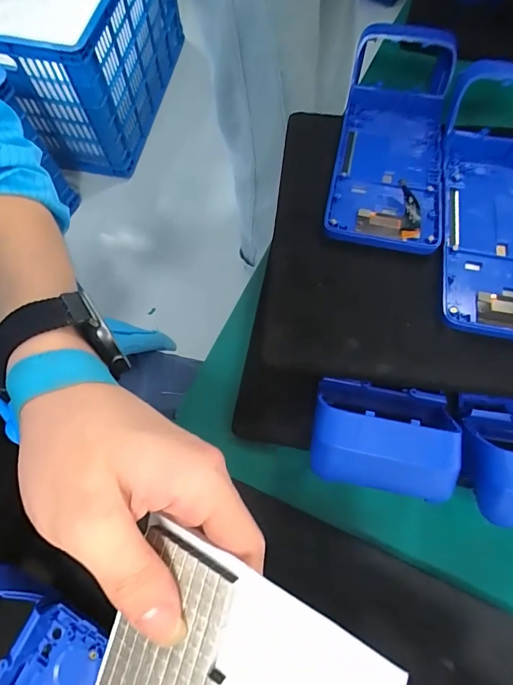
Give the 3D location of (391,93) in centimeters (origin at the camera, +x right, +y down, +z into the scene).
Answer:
(11.7, -21.4, 35.1)

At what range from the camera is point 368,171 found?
1.032 ft

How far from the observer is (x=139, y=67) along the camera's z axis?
1.242 m

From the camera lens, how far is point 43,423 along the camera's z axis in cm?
17.9

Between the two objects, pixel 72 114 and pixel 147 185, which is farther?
pixel 147 185

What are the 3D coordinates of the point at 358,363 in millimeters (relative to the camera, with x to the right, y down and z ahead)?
(61, 13, 247)

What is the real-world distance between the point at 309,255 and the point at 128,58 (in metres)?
1.246

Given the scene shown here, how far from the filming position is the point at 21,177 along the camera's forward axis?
10.20 inches

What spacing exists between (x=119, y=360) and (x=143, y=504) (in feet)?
0.276

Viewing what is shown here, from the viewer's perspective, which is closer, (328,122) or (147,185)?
(328,122)

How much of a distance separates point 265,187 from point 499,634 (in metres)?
0.790

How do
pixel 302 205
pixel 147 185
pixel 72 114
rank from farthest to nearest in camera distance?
pixel 147 185, pixel 72 114, pixel 302 205

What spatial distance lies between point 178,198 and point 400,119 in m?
1.097

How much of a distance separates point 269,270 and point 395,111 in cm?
19.3

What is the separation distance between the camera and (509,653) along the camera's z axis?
0.232m

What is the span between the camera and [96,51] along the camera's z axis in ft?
3.374

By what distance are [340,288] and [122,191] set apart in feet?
4.397

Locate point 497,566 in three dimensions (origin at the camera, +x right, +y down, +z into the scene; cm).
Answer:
(14.8, 13.7, 25.0)

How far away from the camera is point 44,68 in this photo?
98.0cm

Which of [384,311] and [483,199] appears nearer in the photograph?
[384,311]

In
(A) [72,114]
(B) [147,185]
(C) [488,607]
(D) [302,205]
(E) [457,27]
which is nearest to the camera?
(C) [488,607]

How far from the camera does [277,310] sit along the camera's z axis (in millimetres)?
272

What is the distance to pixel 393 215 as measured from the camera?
0.291 m
